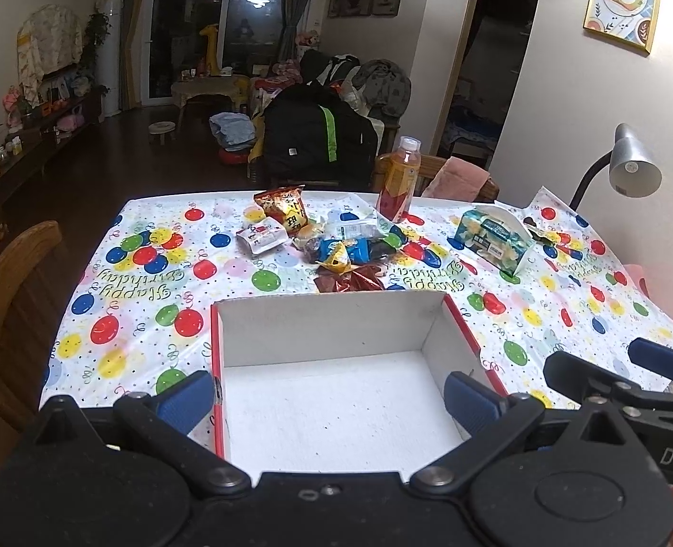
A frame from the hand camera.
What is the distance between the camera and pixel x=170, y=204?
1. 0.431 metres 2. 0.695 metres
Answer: 2.
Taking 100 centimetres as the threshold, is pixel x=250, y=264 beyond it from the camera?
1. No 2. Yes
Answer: 1.
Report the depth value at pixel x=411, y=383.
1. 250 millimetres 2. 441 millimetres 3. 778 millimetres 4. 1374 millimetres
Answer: 2.
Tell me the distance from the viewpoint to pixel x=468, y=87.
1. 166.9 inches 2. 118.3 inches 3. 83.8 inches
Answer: 1.
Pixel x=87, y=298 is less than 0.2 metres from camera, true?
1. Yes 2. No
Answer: 2.
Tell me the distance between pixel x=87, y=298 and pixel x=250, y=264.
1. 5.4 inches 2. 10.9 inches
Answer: 2.
